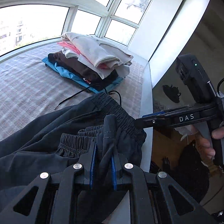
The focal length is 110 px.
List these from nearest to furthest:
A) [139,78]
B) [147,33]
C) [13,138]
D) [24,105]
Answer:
1. [13,138]
2. [24,105]
3. [139,78]
4. [147,33]

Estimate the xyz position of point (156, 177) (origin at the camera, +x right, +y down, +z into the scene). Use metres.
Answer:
(0.032, 0.046, 0.062)

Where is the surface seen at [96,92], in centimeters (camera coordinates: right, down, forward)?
(-5.0, -6.6, 36.3)

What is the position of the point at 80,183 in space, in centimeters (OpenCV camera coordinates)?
(-2.0, 4.6, 5.8)

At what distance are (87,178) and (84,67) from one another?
35.7cm

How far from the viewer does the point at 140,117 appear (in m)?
0.376

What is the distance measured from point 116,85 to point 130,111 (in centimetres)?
13.6

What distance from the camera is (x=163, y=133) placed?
1151 millimetres

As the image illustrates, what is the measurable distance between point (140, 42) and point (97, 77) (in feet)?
4.248

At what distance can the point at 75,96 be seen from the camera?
0.327 meters

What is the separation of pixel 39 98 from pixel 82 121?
17.1 centimetres

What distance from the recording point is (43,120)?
0.191 m

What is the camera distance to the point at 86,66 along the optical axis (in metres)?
0.344

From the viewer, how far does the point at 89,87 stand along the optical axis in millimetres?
362

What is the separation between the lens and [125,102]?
397 millimetres

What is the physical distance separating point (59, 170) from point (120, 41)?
168.7 centimetres

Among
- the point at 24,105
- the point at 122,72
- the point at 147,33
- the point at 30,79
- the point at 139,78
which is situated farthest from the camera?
the point at 147,33

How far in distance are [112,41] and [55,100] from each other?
135.8 centimetres

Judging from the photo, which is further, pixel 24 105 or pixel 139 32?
pixel 139 32

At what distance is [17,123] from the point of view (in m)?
0.194

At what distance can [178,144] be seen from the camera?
3.771ft

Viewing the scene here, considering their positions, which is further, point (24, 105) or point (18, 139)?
point (24, 105)
